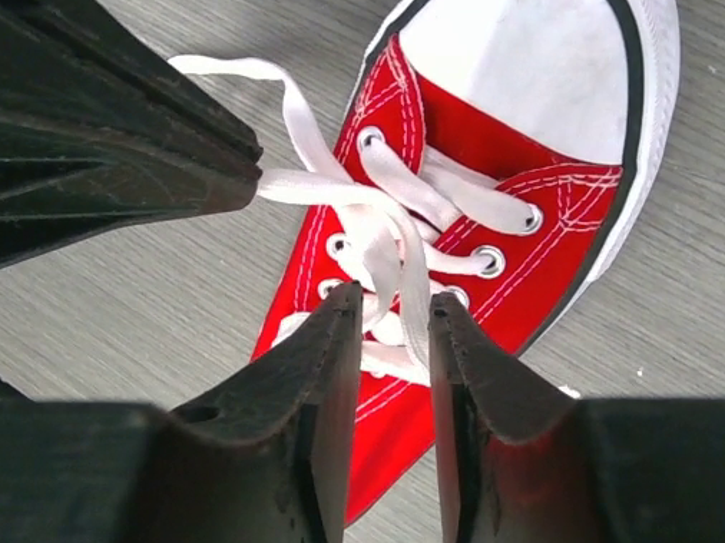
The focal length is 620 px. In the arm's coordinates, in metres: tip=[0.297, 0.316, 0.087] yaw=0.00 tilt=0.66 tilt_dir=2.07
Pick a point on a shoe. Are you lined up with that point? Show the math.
Shoe: pixel (474, 192)
Where the gripper would land if lowered vertically: (410, 280)
Offset right in the image: about 0.012 m
Offset up in the image: about 0.021 m
Image right, in the arm's axes = (cos(yaw), sin(yaw)) = (cos(0.00), sin(0.00)) = (1.000, 0.000)
Image up, in the arm's axes = (-sin(yaw), cos(yaw)) = (0.000, 1.000)
Move = offset right * image right + offset up * image up = 0.012 * (1.000, 0.000) + 0.021 * (0.000, 1.000) = (0.012, 0.021) m
New position = tip + move = (0.297, 0.316) + (0.012, 0.021) = (0.309, 0.337) m
Distance to move = sqrt(0.012^2 + 0.021^2) = 0.024 m
Lined up (within 0.02 m)? 0.024 >= 0.02, so no
